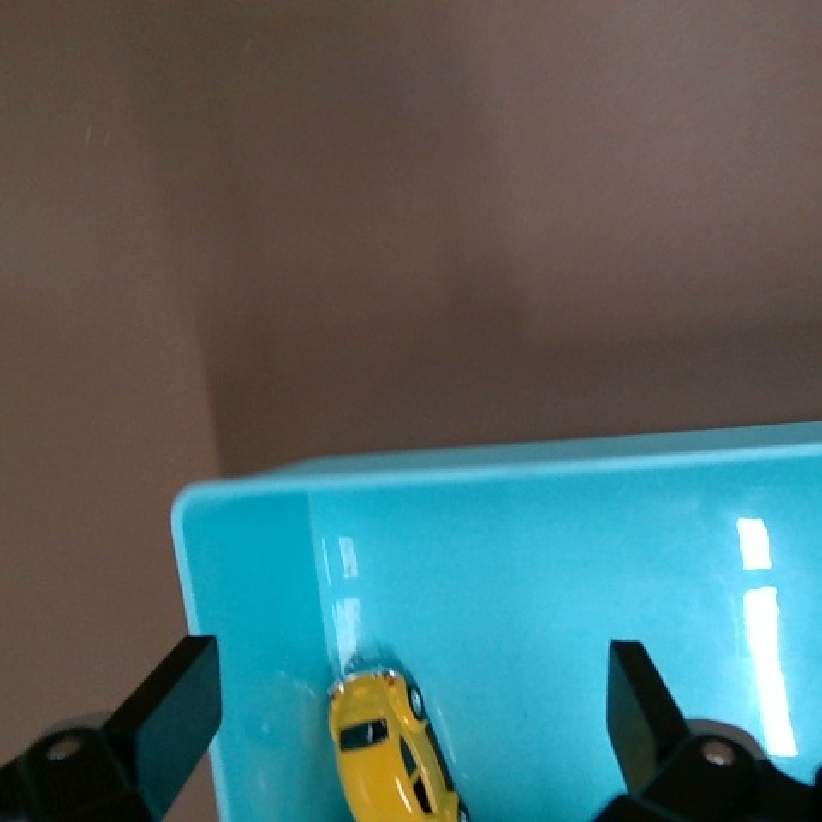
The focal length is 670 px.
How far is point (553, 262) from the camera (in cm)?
30.8
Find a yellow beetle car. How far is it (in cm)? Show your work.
Pixel: (393, 768)
Endpoints: (338, 771), (434, 739)
Size in pixels = √((434 - 338)² + (771 - 739)²) = 101 px
Actual size ≈ 4.9 cm
Depth = focal length · actual size / size in pixels = 670 · 4.9 / 101 = 32.5 cm
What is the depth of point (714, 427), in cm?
30.6
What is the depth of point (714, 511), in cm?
31.0
